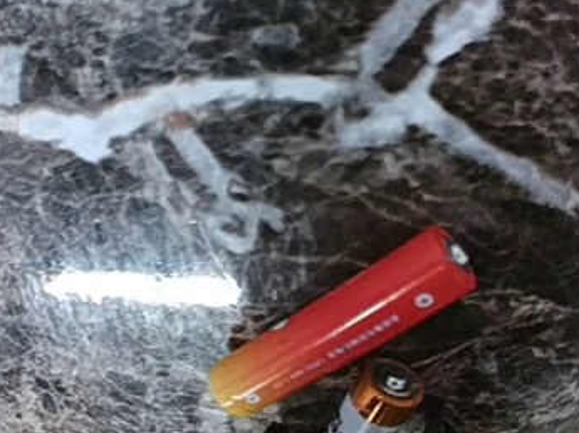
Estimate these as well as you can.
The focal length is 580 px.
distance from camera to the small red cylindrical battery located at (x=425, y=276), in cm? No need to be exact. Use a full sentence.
From the lens, the small red cylindrical battery located at (x=425, y=276) is about 7 centimeters away.
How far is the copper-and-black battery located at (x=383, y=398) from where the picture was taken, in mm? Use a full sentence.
The camera is separated from the copper-and-black battery located at (x=383, y=398) by 82 millimeters.
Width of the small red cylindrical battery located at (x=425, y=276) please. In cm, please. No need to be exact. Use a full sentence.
To grasp the small red cylindrical battery located at (x=425, y=276), the gripper must open about 1 centimeter.
